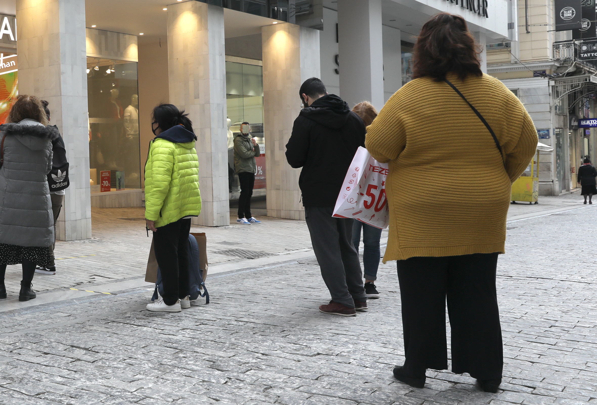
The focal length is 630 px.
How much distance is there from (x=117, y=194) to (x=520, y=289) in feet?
40.4

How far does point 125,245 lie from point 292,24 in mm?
7415

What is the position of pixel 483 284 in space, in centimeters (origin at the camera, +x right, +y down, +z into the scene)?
(100, 45, 343)

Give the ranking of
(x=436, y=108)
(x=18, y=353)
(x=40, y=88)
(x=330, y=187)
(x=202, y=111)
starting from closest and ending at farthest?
(x=436, y=108), (x=18, y=353), (x=330, y=187), (x=40, y=88), (x=202, y=111)

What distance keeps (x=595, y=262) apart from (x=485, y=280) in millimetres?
5776

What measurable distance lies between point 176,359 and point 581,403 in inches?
96.9

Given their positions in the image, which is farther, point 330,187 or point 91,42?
point 91,42

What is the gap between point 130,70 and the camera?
1673cm

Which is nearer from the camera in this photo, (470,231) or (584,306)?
(470,231)

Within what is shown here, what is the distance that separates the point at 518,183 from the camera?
2312 cm

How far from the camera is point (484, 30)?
2328 centimetres

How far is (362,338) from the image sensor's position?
4.64 meters

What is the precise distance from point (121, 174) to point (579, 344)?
1423cm

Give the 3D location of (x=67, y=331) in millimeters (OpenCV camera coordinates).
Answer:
(-1848, 1027, 5059)

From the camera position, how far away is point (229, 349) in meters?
4.41

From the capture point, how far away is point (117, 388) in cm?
365

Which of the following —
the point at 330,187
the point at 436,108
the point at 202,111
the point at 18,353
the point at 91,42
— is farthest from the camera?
the point at 91,42

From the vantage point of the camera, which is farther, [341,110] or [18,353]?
[341,110]

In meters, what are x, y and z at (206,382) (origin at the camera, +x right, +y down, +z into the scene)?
(-0.55, 1.06, 3.74)

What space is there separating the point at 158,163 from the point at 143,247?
16.3 feet

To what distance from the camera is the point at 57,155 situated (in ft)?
24.4

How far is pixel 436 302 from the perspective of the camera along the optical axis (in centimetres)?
346

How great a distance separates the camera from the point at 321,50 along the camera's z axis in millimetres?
18656
